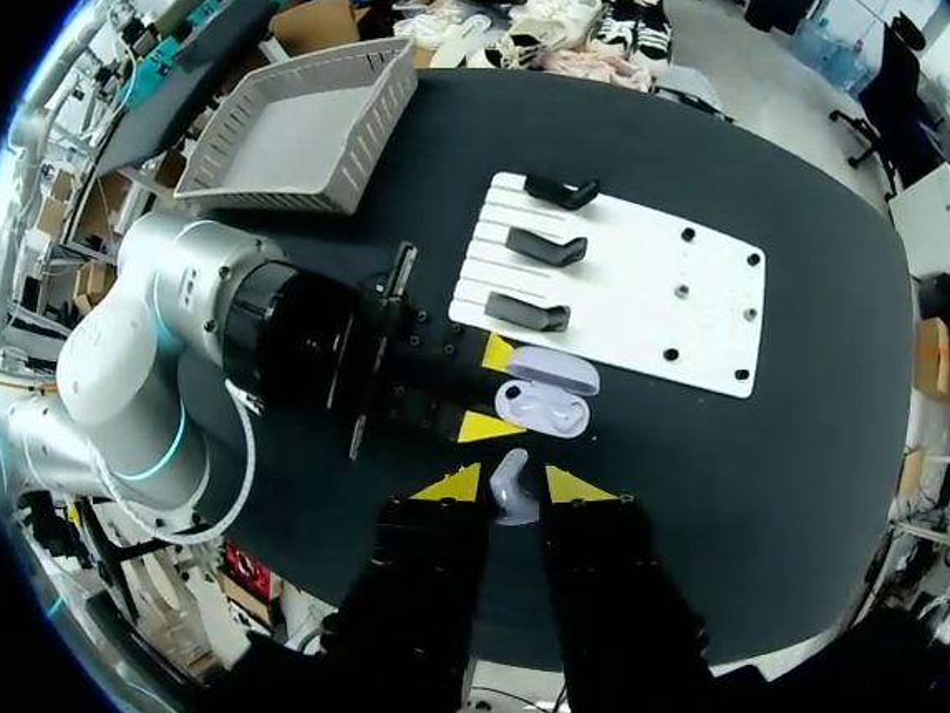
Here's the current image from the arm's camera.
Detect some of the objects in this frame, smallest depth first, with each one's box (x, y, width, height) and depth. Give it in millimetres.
1. white board with holes: [449, 172, 319, 226], 299 mm
2. gray plastic basket: [176, 38, 240, 176], 373 mm
3. white shoe: [468, 20, 96, 50], 556 mm

